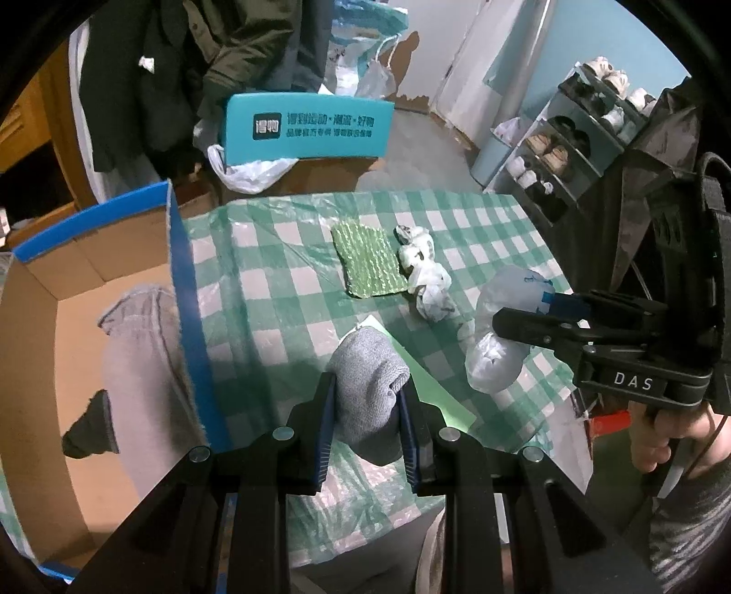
I'd like to know which is nearer the camera: point 574,310 or point 247,368.
Answer: point 574,310
Please determine how far apart point 169,199 and point 521,171 are.
Answer: roughly 132.3cm
What's the range from the camera to point 553,124?
Answer: roughly 79.0cm
Based on this photo, what's the distance between point 574,310 and point 256,382?
Answer: roughly 26.8cm
Estimate how far from the lens point 169,199 is.
Answer: roughly 17.2cm
Point 180,433 is how far from the camera?
Answer: roughly 17.1cm
depth of point 521,171
Answer: roughly 101.2cm
